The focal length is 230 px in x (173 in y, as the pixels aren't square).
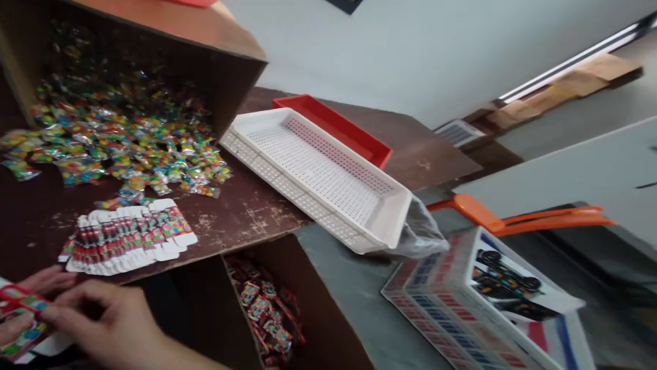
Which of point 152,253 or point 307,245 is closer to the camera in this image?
point 152,253

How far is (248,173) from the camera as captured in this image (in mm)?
608

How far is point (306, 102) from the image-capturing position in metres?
1.21

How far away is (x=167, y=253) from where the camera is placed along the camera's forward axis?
32.1 centimetres

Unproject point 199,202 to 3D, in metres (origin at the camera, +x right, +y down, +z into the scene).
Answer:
(-0.273, 0.054, 0.442)

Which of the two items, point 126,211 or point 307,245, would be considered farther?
point 307,245

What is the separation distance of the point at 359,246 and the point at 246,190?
1.125 ft

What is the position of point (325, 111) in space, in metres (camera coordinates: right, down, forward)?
(-0.023, -0.496, 1.247)

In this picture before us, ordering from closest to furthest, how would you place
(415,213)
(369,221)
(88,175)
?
(88,175) < (369,221) < (415,213)

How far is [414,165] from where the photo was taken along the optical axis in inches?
62.78

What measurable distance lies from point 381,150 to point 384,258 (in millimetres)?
1059

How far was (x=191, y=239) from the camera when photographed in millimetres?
372

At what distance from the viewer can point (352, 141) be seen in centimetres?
123.5

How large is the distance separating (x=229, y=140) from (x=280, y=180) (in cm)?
20.9

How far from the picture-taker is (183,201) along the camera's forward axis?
418 mm

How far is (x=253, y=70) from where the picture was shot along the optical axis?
0.44 meters

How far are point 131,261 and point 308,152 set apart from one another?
75.2cm

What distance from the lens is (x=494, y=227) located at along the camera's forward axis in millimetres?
2174

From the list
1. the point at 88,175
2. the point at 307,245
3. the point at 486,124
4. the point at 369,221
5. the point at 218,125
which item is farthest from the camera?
the point at 486,124

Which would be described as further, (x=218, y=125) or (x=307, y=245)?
(x=307, y=245)

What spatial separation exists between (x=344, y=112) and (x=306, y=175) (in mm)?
1068

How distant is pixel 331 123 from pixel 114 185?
1.09 m

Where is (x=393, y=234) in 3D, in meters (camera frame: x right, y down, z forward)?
(0.149, 0.167, 0.681)
